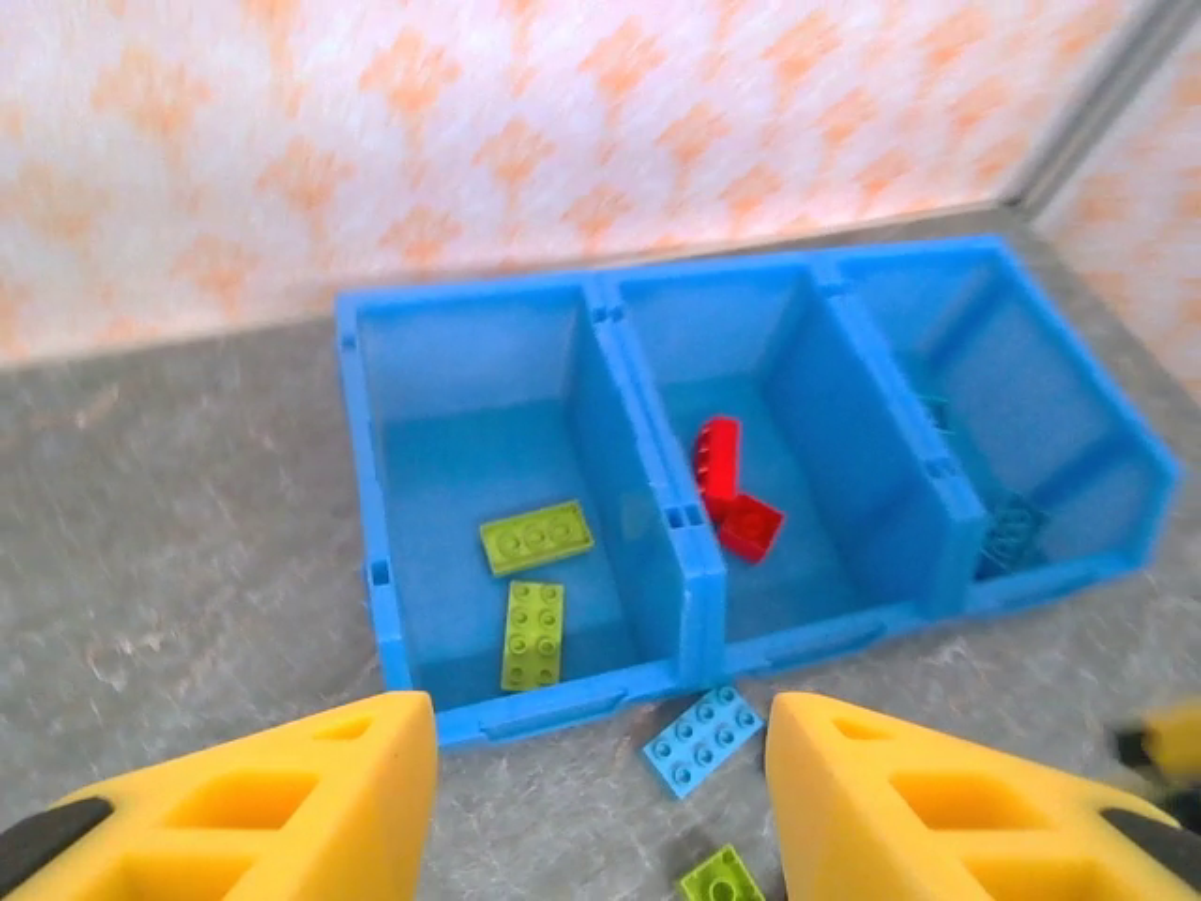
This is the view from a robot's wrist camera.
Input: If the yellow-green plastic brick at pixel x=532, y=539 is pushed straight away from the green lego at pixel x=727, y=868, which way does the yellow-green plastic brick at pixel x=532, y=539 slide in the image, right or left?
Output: Left.
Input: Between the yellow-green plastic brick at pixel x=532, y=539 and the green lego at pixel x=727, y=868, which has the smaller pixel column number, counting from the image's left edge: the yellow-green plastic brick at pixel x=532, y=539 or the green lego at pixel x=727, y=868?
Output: The yellow-green plastic brick.
